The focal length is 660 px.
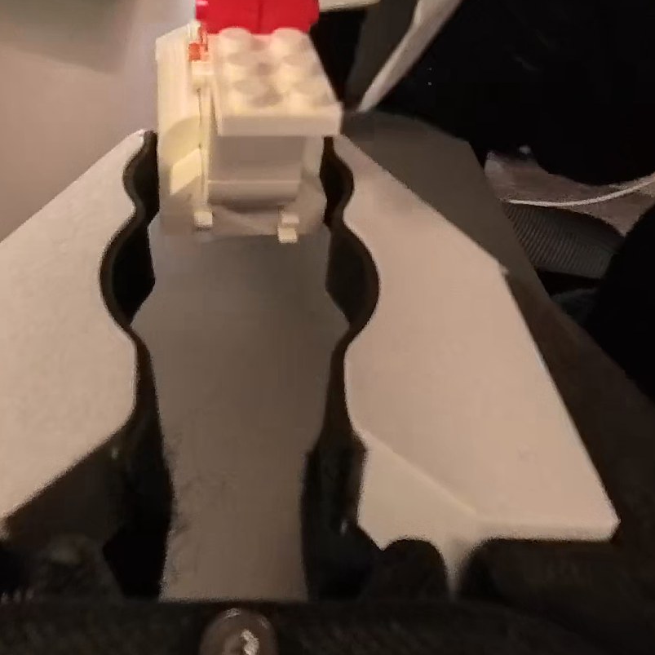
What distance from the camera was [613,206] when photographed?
624 millimetres

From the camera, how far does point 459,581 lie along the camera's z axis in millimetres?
74

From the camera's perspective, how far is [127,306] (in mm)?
100

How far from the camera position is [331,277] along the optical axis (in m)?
0.117

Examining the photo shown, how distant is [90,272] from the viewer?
91mm

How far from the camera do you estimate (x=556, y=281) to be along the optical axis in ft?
1.710
